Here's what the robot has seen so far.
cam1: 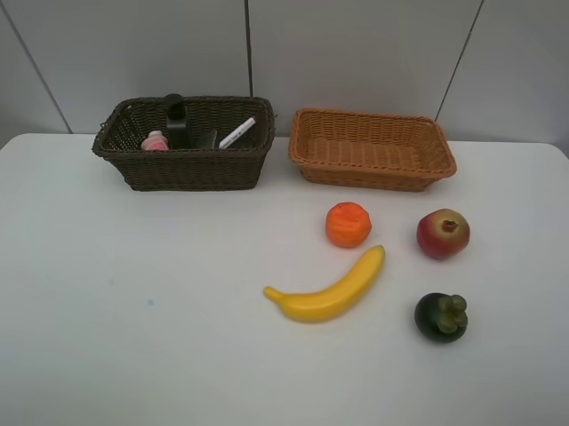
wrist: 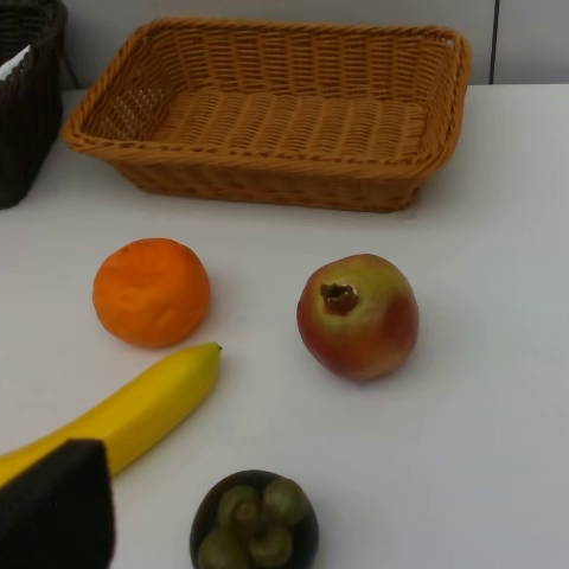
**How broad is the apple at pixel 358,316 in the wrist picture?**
70 mm

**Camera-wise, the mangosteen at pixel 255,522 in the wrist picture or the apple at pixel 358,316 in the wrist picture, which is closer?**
the mangosteen

